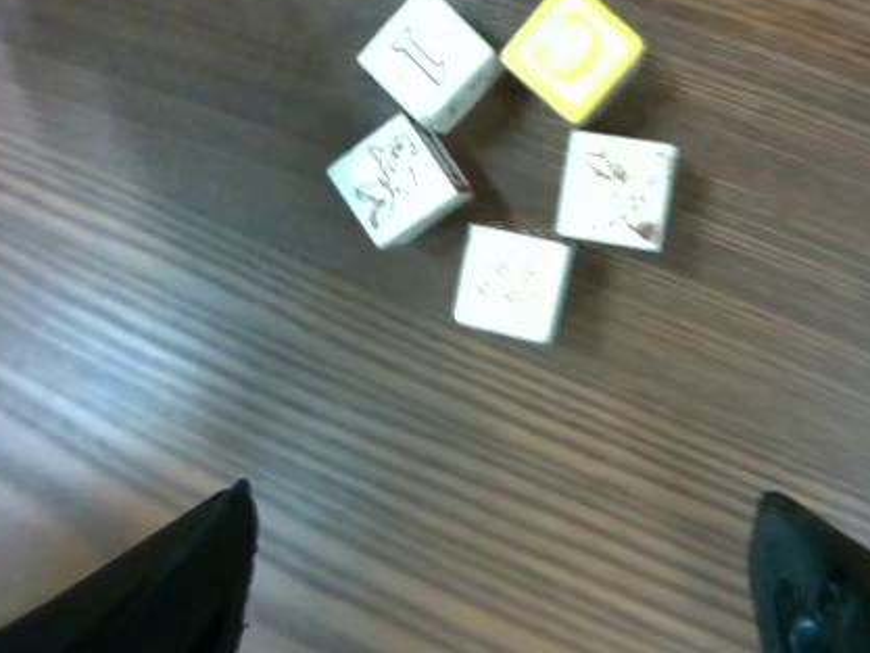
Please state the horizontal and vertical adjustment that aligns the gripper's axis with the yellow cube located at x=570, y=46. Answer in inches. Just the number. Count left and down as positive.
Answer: [-0.7, -2.0]
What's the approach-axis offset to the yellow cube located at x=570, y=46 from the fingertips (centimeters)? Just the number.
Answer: 12.7
